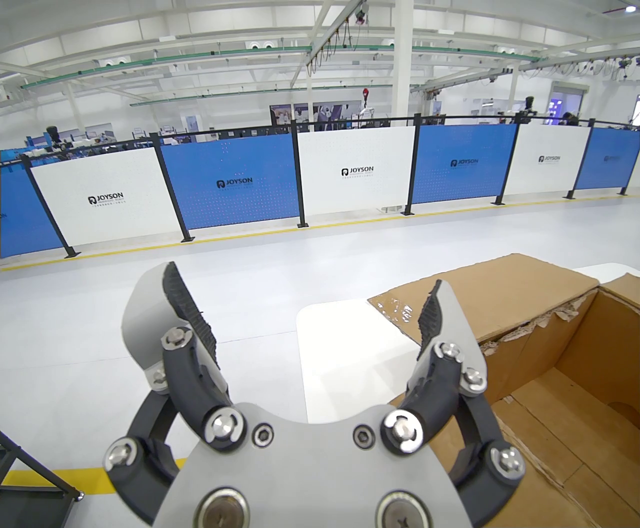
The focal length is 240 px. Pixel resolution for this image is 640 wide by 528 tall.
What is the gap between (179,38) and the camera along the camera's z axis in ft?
19.885

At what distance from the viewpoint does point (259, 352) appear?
1318 millimetres

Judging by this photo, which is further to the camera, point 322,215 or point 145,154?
point 322,215

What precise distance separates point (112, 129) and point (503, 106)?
1428.4 centimetres

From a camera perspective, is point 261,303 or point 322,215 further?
point 322,215

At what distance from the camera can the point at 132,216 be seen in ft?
8.587

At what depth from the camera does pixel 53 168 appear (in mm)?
2269

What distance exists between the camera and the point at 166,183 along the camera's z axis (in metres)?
2.529

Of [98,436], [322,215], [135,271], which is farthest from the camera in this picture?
[322,215]

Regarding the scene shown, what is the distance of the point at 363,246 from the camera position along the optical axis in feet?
7.715

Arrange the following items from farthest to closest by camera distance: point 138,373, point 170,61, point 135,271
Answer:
1. point 170,61
2. point 135,271
3. point 138,373

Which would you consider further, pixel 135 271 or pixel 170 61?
pixel 170 61

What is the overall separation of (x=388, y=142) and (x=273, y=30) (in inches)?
271.43

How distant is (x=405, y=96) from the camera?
2745 mm

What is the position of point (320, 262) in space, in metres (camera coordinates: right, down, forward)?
(0.089, -0.057, 2.125)

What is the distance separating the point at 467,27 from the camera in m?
6.640

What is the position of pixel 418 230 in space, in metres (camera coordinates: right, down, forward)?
(1.192, -0.425, 2.621)

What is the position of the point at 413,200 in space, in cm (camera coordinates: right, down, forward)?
(131.3, -88.4, 303.6)

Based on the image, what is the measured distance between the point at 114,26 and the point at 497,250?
10609 millimetres

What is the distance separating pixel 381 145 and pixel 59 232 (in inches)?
150.18

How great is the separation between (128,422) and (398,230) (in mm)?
2677

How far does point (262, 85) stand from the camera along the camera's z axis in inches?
318.03

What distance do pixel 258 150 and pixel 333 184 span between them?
0.907 meters
